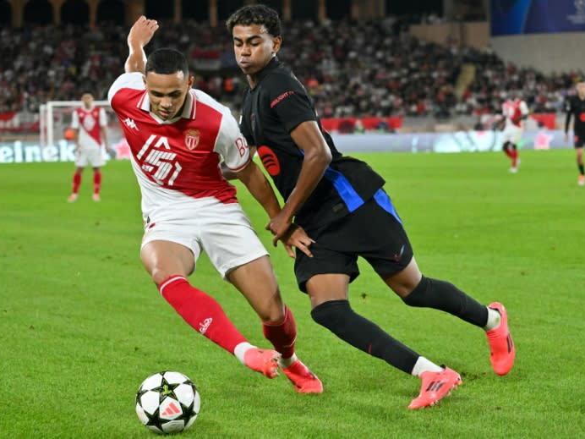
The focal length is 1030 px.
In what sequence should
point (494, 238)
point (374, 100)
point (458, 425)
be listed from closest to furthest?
1. point (458, 425)
2. point (494, 238)
3. point (374, 100)

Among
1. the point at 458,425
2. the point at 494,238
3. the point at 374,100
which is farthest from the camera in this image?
the point at 374,100

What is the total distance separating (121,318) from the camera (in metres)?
8.15

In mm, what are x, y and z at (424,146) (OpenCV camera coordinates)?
(5187, -2850, 40415)

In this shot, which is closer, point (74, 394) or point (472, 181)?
point (74, 394)

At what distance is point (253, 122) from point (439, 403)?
179 centimetres

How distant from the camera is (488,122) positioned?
42888mm

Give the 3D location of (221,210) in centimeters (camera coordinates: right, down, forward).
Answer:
(-40, -5, 573)

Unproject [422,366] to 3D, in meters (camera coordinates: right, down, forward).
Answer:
(0.66, 0.75, 5.25)

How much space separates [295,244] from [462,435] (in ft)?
4.32

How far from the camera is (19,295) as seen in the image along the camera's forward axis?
924 cm

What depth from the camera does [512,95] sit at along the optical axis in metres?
51.3

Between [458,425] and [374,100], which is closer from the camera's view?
[458,425]

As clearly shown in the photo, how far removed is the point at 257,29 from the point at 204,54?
163 ft

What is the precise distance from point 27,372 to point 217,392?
1.26m

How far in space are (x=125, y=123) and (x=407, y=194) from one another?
1544 cm

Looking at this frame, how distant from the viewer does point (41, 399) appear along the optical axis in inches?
220

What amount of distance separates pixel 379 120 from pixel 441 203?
25.3 m

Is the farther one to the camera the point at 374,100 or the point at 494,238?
the point at 374,100

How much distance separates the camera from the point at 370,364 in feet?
21.3

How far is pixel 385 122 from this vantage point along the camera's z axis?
144ft

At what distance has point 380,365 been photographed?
643cm

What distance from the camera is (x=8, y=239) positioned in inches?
544
